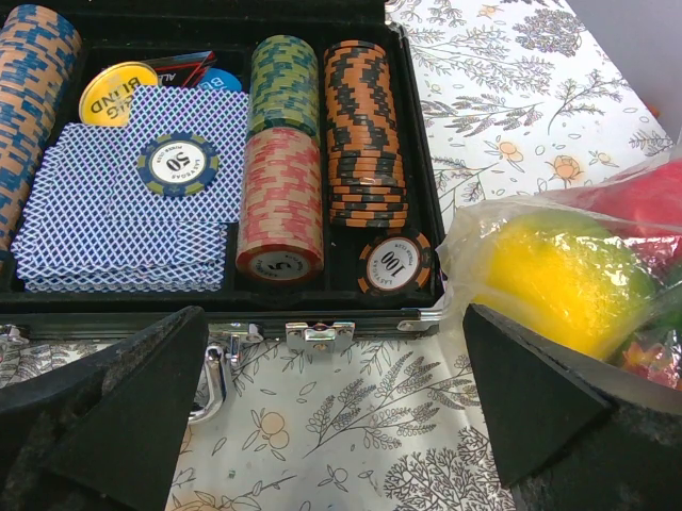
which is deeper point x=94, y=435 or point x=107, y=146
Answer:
point x=107, y=146
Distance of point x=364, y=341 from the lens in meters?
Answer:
0.224 m
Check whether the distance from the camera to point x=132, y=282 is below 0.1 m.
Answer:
no
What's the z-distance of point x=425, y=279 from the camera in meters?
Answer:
0.208 m
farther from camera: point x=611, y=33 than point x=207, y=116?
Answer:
yes
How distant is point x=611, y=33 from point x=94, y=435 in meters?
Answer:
0.469 m
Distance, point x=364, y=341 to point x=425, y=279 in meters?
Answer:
0.044 m
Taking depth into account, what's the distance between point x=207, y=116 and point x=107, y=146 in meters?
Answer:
0.054 m
